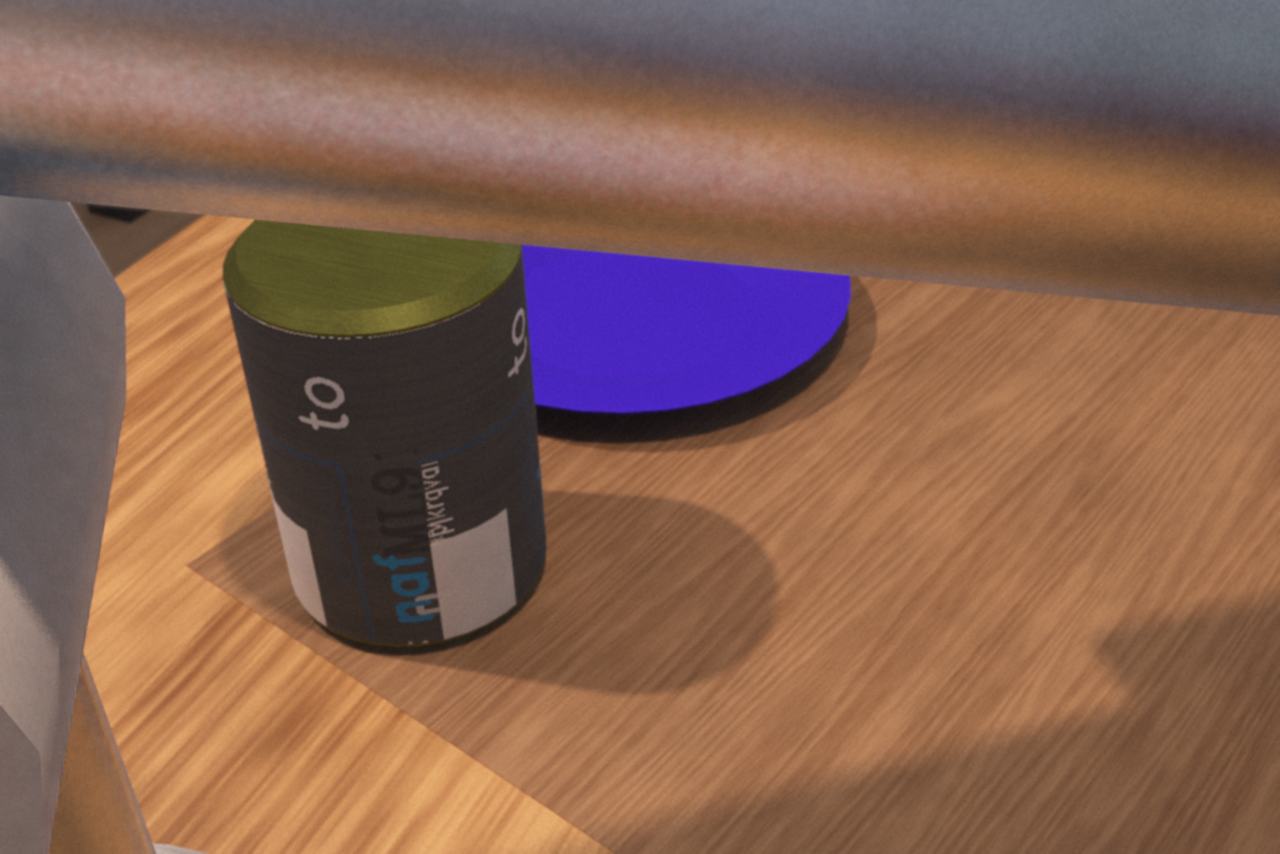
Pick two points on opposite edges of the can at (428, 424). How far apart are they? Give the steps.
True span ≈ 7.1 cm
Endpoints: (259, 439), (535, 416)
Apparent span = √((535 - 259)² + (439 - 416)²) = 277 px
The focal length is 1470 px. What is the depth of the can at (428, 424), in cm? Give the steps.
Distance from the camera = focal length · true span / apparent span = 1470 · 7.1 / 277 = 37.7 cm
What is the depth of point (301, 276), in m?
0.352
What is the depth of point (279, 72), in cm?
14.8
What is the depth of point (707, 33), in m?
0.160
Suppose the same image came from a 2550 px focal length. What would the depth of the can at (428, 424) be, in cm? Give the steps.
Distance from the camera = focal length · true span / apparent span = 2550 · 7.1 / 277 = 65.4 cm
